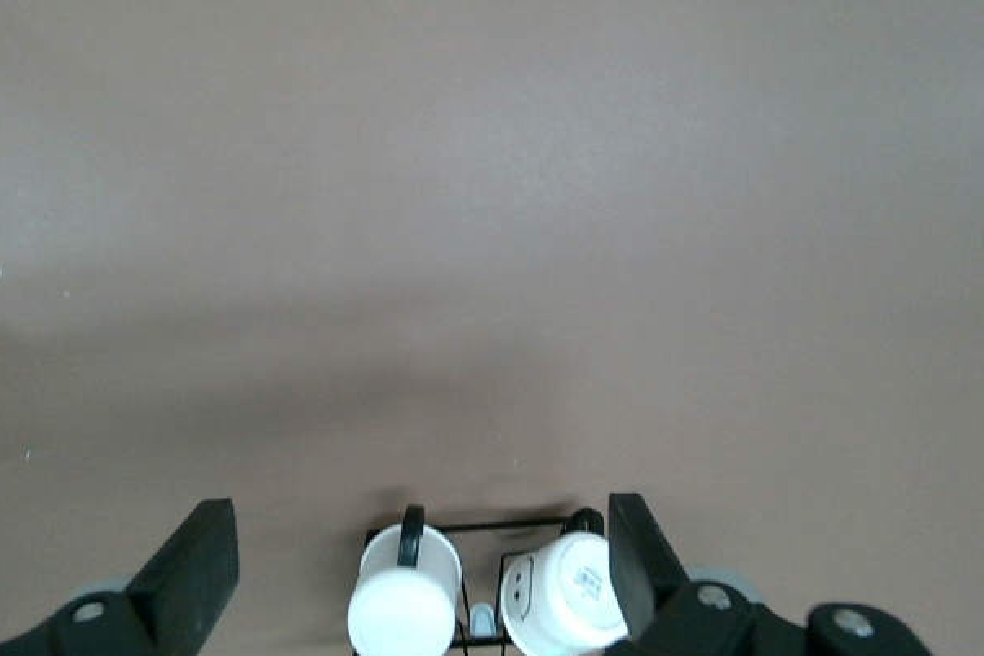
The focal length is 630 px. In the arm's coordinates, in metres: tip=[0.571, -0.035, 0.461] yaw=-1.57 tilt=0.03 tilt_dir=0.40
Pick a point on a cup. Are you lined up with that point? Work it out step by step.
Cup: at (402, 617)
Where the gripper would land: (455, 295)
Error right in the picture ≈ -0.042 m
Error up in the picture ≈ -0.237 m
Picture right, in the arm's axes = (cos(yaw), sin(yaw)) = (cos(-1.57), sin(-1.57)) = (0.001, -1.000)
Picture up, in the arm's axes = (-sin(yaw), cos(yaw)) = (1.000, 0.001)
Move = error right × picture right + error up × picture up = -0.042 × (0.001, -1.000) + (-0.237) × (1.000, 0.001) = (-0.237, 0.042) m
Goal = tip + move = (0.571, -0.035) + (-0.237, 0.042) = (0.334, 0.007) m
Distance to move = √((-0.237)² + 0.042²) = 0.241 m
Lined up (within 0.02 m)? 0.241 ≥ 0.02, so no
